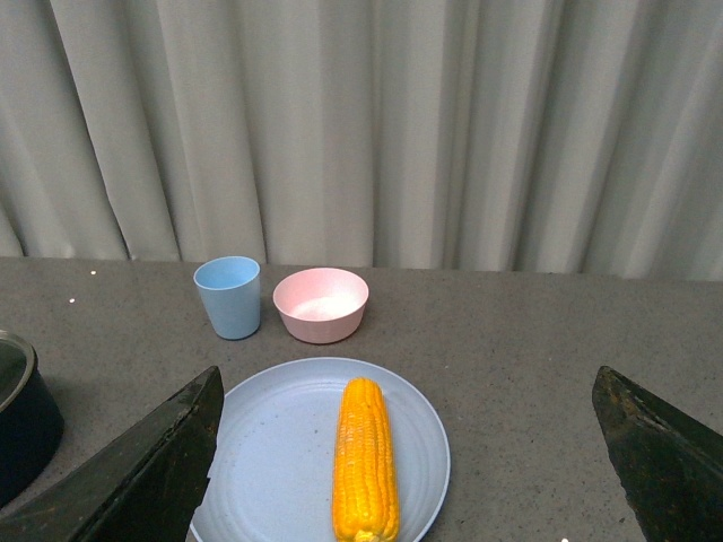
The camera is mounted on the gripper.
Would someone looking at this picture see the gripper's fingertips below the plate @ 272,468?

no

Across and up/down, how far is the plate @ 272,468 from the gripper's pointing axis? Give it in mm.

87 millimeters left, 273 millimeters down

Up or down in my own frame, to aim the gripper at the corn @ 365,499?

down

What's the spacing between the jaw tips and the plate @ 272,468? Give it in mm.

338 millimeters

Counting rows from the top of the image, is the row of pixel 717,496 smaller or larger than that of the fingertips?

larger

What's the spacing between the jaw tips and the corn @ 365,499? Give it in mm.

260 millimeters

